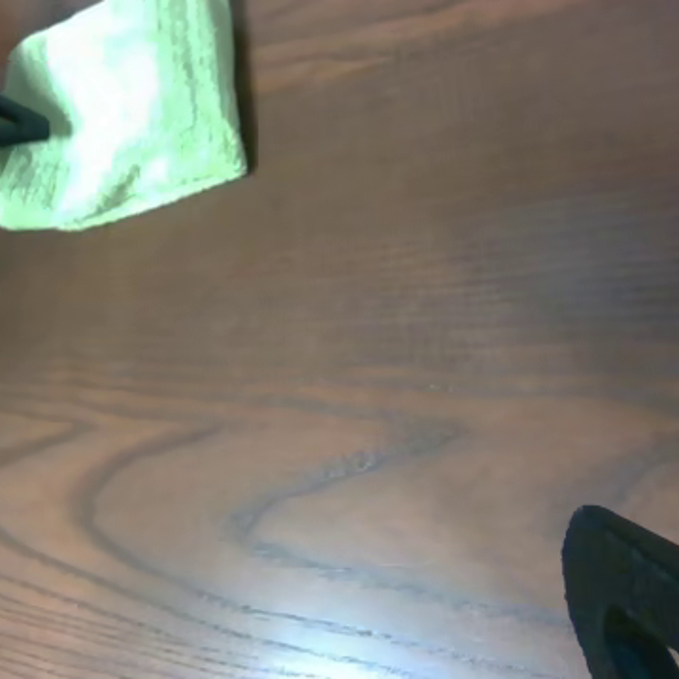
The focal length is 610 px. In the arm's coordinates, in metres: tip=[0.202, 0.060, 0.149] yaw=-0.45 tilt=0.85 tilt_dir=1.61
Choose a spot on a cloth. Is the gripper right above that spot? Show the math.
Cloth: pixel (134, 104)
Where the gripper would land: (458, 540)
Gap right in the image ~ -0.141 m
Gap up in the image ~ 0.220 m
Image right, in the arm's axes = (cos(yaw), sin(yaw)) = (cos(-0.45), sin(-0.45)) = (0.900, -0.435)
Image up, in the arm's axes = (-sin(yaw), cos(yaw)) = (0.435, 0.900)
Move = gap right * image right + gap up * image up = -0.141 * (0.900, -0.435) + 0.220 * (0.435, 0.900) = (-0.031, 0.259) m
Goal = tip + move = (0.202, 0.060) + (-0.031, 0.259) = (0.171, 0.319) m
Length of the move = sqrt((-0.031)**2 + 0.259**2) = 0.261 m
Lined up (within 0.02 m)? 0.261 >= 0.02, so no
